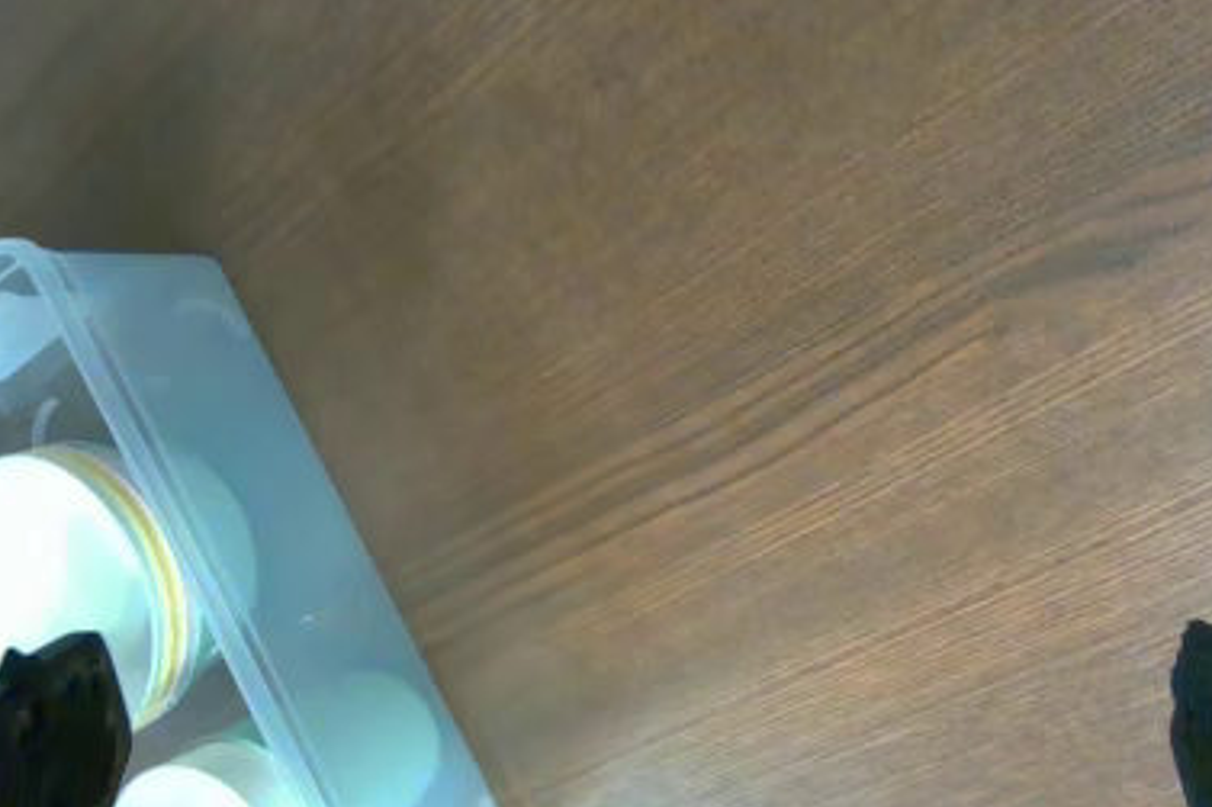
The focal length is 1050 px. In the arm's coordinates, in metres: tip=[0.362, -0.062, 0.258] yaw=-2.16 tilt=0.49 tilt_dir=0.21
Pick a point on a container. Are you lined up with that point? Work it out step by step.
Container: pixel (88, 348)
Spot straight below the gripper: (918, 345)
Error right in the image ≈ -0.262 m
Error up in the image ≈ -0.003 m
Image right, in the arm's axes = (cos(yaw), sin(yaw)) = (cos(-2.16), sin(-2.16)) = (-0.556, -0.831)
Image up, in the arm's axes = (-sin(yaw), cos(yaw)) = (0.831, -0.556)
Move = error right × image right + error up × image up = -0.262 × (-0.556, -0.831) + (-0.003) × (0.831, -0.556) = (0.143, 0.219) m
Goal = tip + move = (0.362, -0.062) + (0.143, 0.219) = (0.505, 0.157) m
Distance to move = √(0.143² + 0.219²) = 0.262 m
Lined up (within 0.02 m)? 0.262 ≥ 0.02, so no
